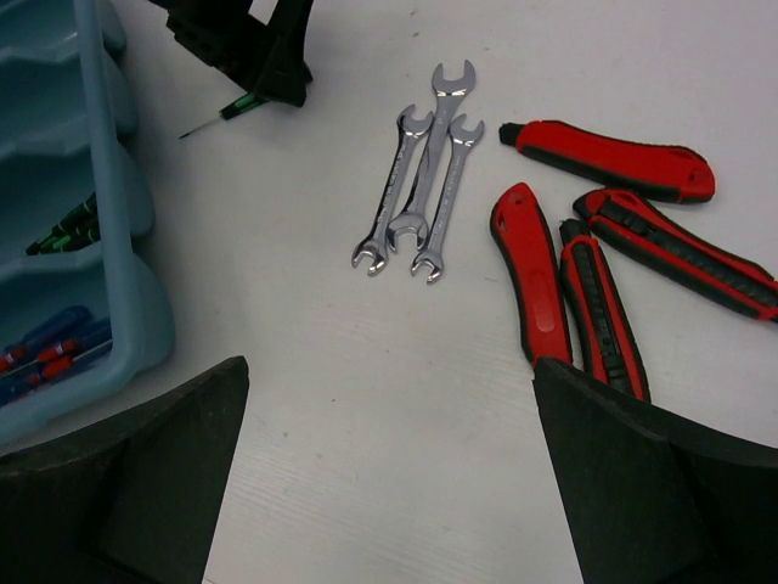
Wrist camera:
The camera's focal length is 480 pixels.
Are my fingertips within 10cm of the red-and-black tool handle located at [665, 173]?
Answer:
no
